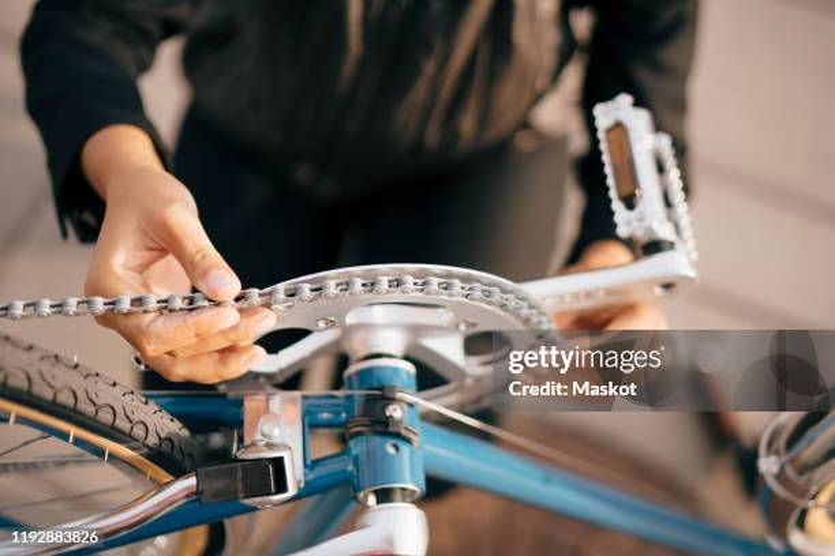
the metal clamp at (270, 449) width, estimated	29 mm
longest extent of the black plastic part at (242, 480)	41 mm
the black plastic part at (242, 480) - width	18 mm
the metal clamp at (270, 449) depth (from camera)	589 mm
